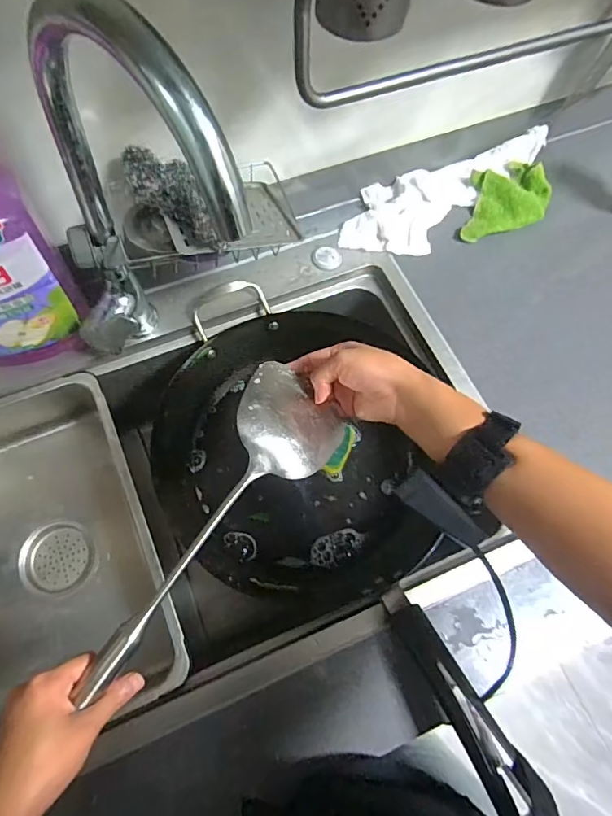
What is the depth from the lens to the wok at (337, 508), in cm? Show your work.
Opposite edges: (312, 310), (312, 599)
Real size across the line of sight ≈ 34.6 cm
Size in pixels = 599 - 310 = 289 px
Focal length ≈ 470 px
Distance = focal length · real size / size in pixels = 470 · 34.6 / 289 = 56.3 cm
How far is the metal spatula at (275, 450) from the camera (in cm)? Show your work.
Opposite edges: (280, 363), (84, 709)
Real size across the line of sight ≈ 32.4 cm
Size in pixels = √((280 - 84)² + (709 - 363)²) = 398 px
Distance = focal length · real size / size in pixels = 470 · 32.4 / 398 = 38.3 cm
